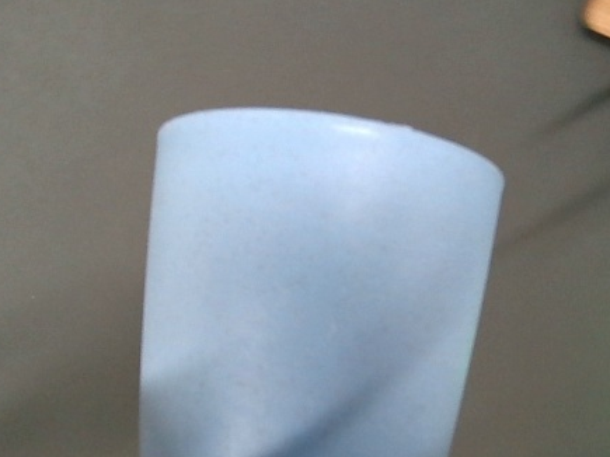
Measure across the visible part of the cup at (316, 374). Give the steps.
True size ≈ 6.1 cm
Endpoints: (142, 359), (464, 387)
Size in pixels = √((464 − 142)² + (387 − 359)²) = 323 px
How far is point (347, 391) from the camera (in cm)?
8.7
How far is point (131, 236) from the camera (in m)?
0.48
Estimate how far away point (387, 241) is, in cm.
8.2
